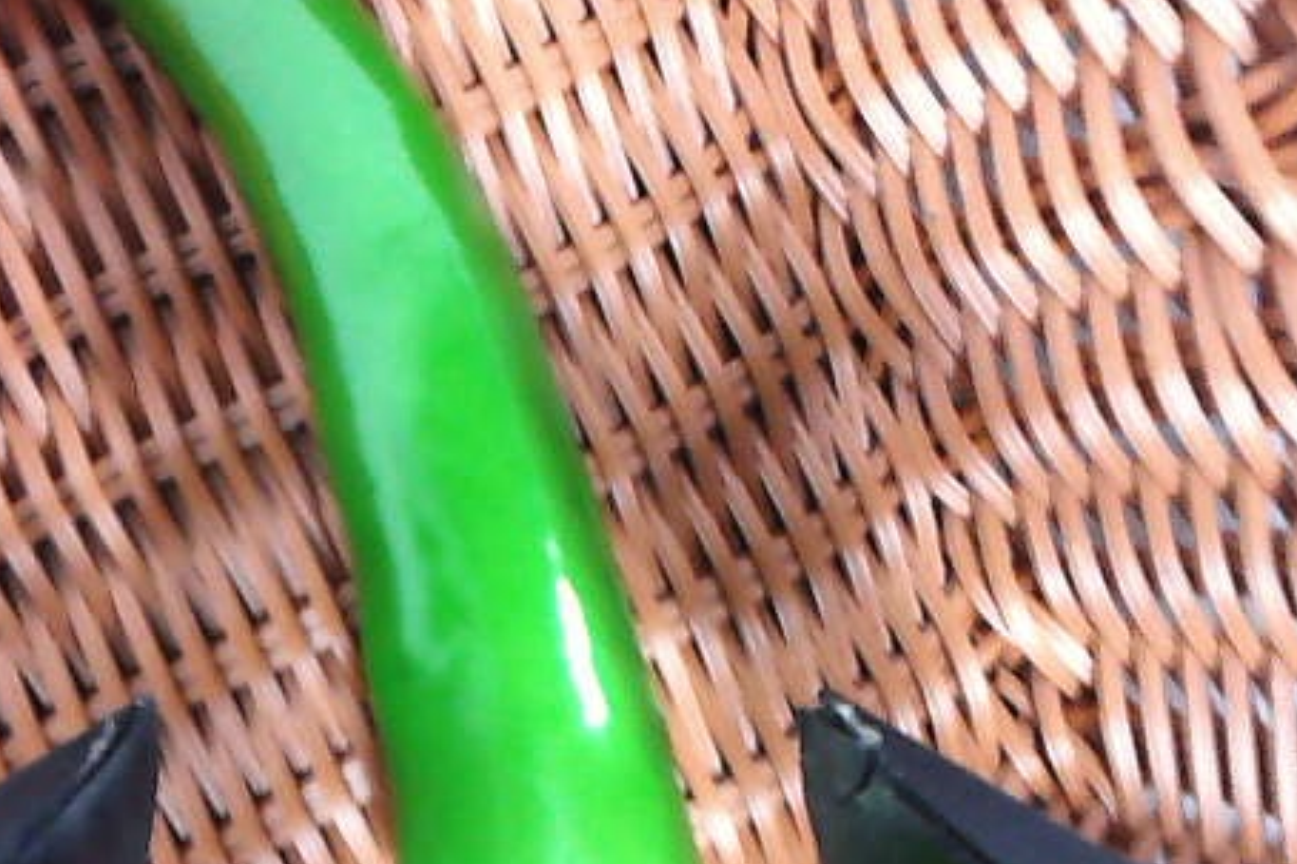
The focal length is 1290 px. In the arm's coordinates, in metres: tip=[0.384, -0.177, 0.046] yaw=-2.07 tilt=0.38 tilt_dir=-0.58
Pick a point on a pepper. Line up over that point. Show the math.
Pepper: at (466, 645)
Where the gripper would land: (485, 739)
Error right in the image ≈ -0.001 m
Error up in the image ≈ 0.011 m
Image right, in the arm's axes = (cos(yaw), sin(yaw)) = (cos(-2.07), sin(-2.07)) = (-0.479, -0.878)
Image up, in the arm's axes = (-sin(yaw), cos(yaw)) = (0.878, -0.479)
Move = error right × image right + error up × image up = -0.001 × (-0.479, -0.878) + 0.011 × (0.878, -0.479) = (0.010, -0.004) m
Target = tip + move = (0.384, -0.177) + (0.010, -0.004) = (0.394, -0.181) m
Length of the move = √(0.010² + (-0.004)²) = 0.011 m
Lined up before moving (within 0.02 m)? 0.011 < 0.02, so yes
